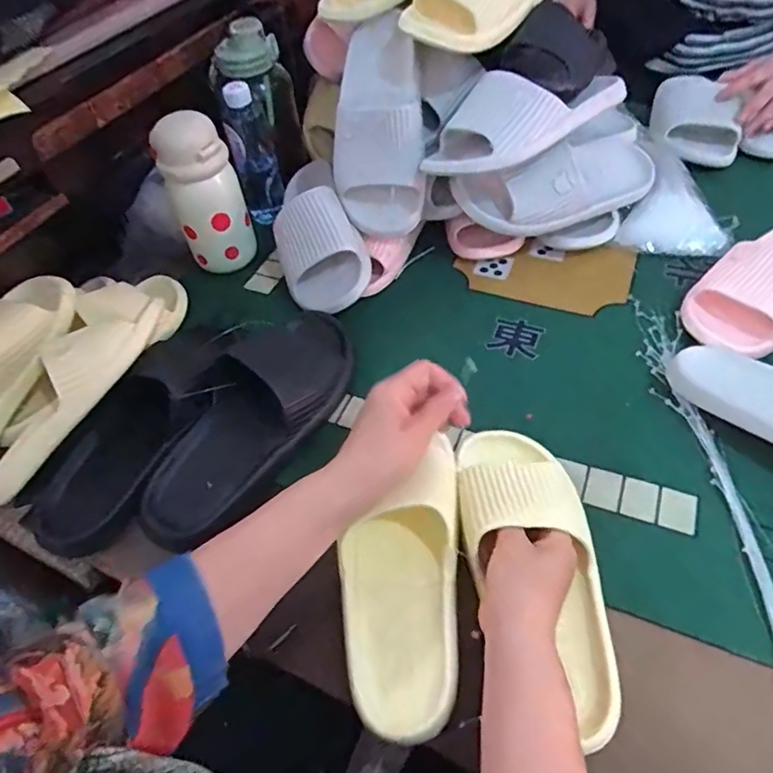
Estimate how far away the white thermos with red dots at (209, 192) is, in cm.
66.1
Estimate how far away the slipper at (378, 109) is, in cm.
64.7
